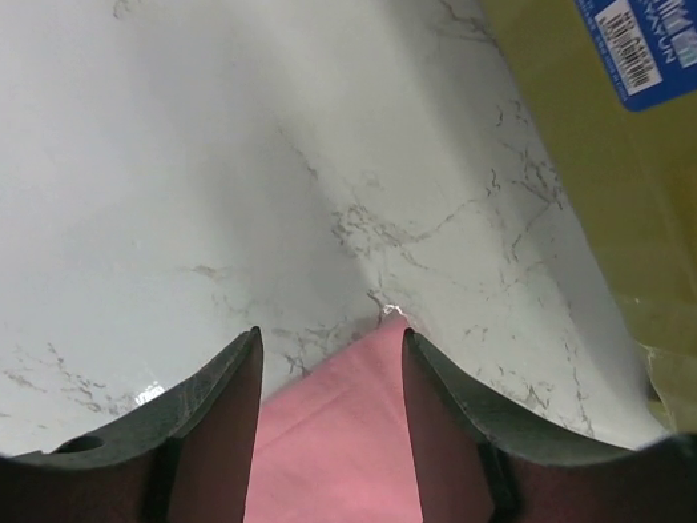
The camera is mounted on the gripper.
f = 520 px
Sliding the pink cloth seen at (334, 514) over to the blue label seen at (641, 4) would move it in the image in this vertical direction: up.
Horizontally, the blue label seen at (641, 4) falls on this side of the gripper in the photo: right
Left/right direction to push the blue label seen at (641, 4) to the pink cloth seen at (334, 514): left.
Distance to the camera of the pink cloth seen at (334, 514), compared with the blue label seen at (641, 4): farther.
